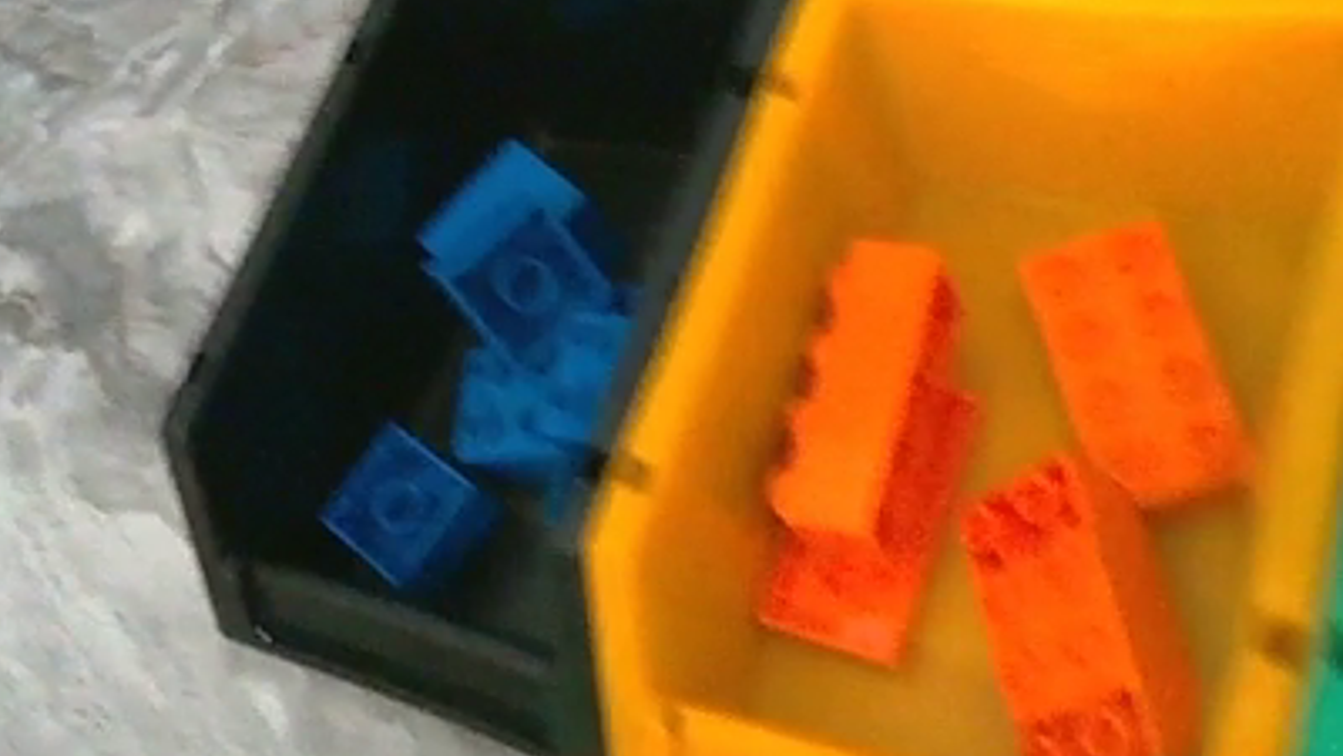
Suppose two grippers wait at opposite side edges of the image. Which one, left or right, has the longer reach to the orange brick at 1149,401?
left
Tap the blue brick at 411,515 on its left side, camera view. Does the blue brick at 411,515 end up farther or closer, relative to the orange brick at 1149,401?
closer
